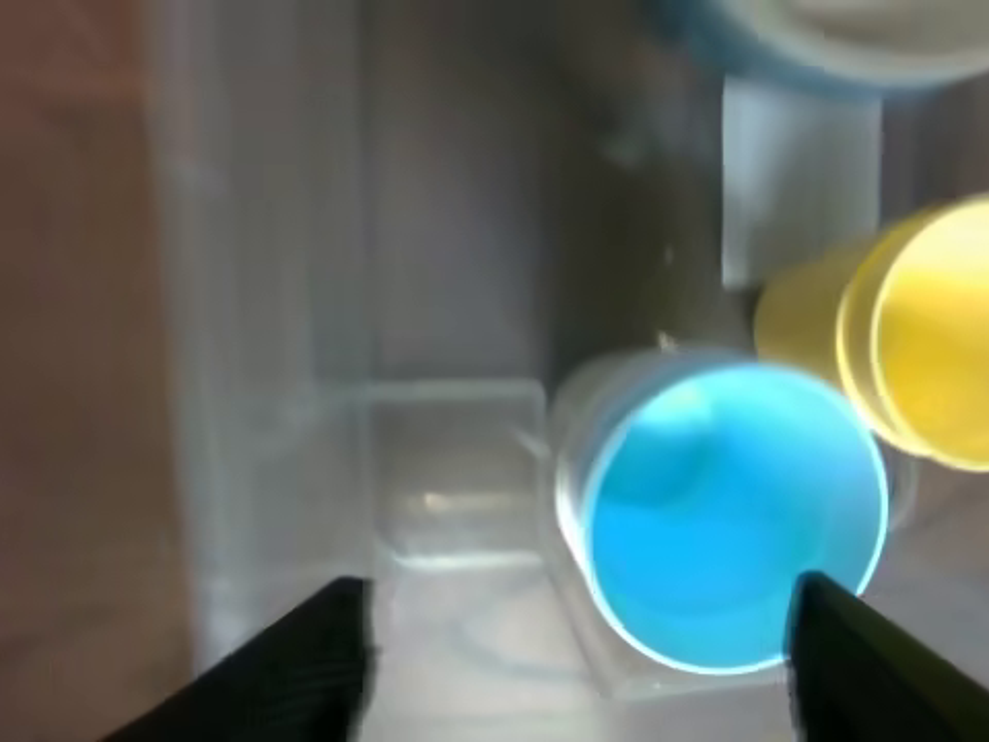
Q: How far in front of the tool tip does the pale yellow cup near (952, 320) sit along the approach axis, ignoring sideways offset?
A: 155 mm
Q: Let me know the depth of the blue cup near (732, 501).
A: 236 mm
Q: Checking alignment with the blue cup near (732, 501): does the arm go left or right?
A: right
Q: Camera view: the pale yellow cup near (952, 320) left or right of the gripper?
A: right
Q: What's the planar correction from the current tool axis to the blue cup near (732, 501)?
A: right 60 mm, down 73 mm
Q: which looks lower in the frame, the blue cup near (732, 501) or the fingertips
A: the fingertips
